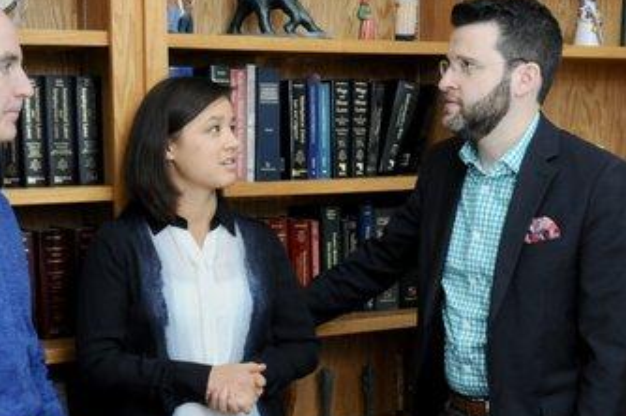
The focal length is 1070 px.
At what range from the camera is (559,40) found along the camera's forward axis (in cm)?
225

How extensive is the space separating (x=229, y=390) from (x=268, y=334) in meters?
0.25

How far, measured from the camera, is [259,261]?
2.25 m

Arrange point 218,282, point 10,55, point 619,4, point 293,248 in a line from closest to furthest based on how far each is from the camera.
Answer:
point 10,55
point 218,282
point 293,248
point 619,4

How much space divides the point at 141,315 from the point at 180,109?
1.40 ft

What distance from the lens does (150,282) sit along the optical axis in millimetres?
2123

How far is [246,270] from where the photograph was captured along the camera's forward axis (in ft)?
7.29

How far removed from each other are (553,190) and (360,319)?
785 millimetres

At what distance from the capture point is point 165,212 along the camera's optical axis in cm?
218

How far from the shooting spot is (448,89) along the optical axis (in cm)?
223

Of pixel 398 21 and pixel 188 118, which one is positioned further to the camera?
pixel 398 21

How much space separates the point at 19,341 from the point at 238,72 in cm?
102

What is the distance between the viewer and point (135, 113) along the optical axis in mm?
2316

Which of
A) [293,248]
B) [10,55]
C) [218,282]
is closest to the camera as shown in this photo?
[10,55]

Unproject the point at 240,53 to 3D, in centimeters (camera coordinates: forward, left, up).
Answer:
(279, 19, 40)

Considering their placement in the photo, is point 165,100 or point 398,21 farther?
point 398,21

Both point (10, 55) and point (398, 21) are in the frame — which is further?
point (398, 21)

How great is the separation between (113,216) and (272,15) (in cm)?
74

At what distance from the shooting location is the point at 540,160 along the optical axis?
2129mm

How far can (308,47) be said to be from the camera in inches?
102

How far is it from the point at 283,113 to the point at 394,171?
366mm

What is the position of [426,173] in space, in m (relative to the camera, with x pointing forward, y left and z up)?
(2.40, -0.25, 0.08)

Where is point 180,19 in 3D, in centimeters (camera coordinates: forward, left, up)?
(256, 31, 45)
